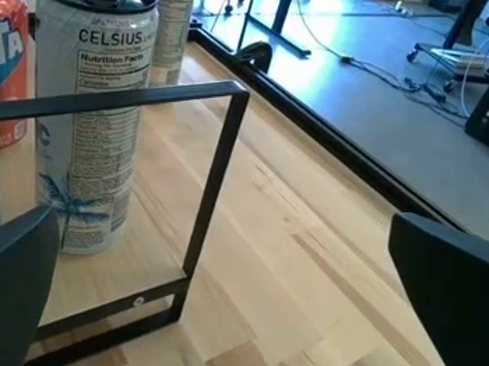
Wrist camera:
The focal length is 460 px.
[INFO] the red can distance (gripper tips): 0.25 m.
